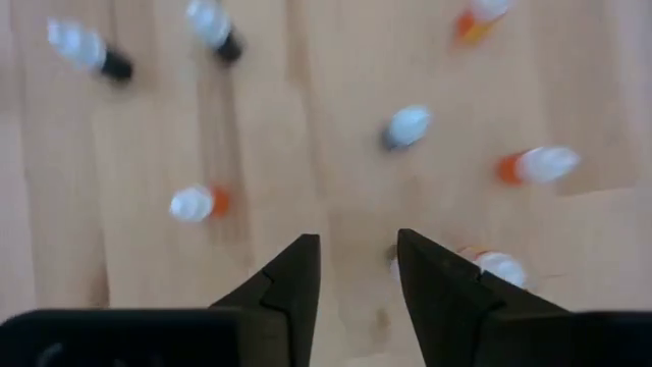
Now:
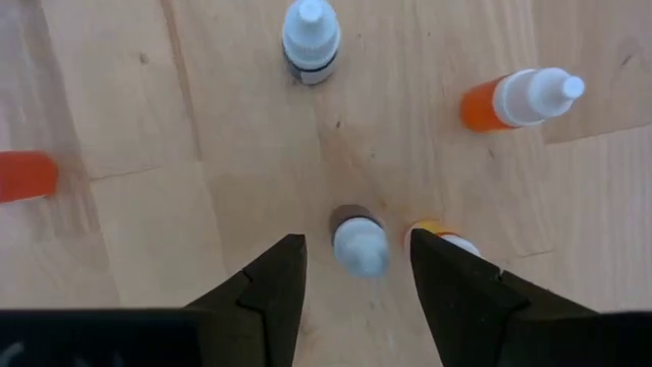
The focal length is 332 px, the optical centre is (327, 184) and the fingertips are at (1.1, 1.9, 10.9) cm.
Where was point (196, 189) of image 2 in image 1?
[319, 216]
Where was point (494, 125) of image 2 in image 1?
[518, 182]
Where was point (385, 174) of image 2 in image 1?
[446, 212]
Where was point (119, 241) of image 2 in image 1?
[263, 248]
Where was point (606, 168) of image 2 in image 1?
[602, 215]
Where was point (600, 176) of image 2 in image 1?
[598, 221]
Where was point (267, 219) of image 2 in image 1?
[366, 240]
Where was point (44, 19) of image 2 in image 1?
[233, 112]
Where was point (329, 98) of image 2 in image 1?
[408, 161]
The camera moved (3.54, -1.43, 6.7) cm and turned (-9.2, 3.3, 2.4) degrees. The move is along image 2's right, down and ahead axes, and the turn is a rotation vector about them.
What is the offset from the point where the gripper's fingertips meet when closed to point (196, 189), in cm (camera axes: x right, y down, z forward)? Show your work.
Same point in image 1: (319, 216)
Lens distortion: small
Corrected for the turn = (319, 216) rotated by (9.2, -3.3, -2.4) degrees = (300, 163)
Parallax in x = 300 - 196 = 104 px
Pixels from centre = 300 - 327 = -27 px
Depth = (focal length * move right - pixels from centre * move ahead) / parallax = (332 * 3.54 - (-27) * 6.7) / 104 = (1175.28 - (-180.9)) / 104 = 1356.18 / 104 = 13.0 cm
Right of the camera = (x - centre x) * depth / focal length = (196 - 327) * 13.0 / 332 = -5.1 cm
Down from the camera = (y - centre y) * depth / focal length = (189 - 184) * 13.0 / 332 = 0.2 cm
Offset = (right, down, depth) - fingertips = (-5.1, 0.2, 13.0) - (1.1, 1.9, 10.9) = (-6.2, -1.7, 2.1) cm
Between the fingers? no
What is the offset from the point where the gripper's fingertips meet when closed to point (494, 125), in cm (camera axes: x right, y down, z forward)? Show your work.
Same point in image 1: (518, 182)
Lens distortion: small
Corrected for the turn = (518, 182) rotated by (9.2, -3.3, -2.4) degrees = (495, 122)
Parallax in y = 122 - 125 = -3 px, too small to triangulate
Depth by eye ~ 11.6 cm
Right of the camera = (x - centre x) * depth / focal length = (494 - 327) * 11.6 / 332 = 5.8 cm
Down from the camera = (y - centre y) * depth / focal length = (125 - 184) * 11.6 / 332 = -2.1 cm
Offset = (right, down, depth) - fingertips = (5.8, -2.1, 11.6) - (1.1, 1.9, 10.9) = (4.7, -4.0, 0.7) cm
Between the fingers? no
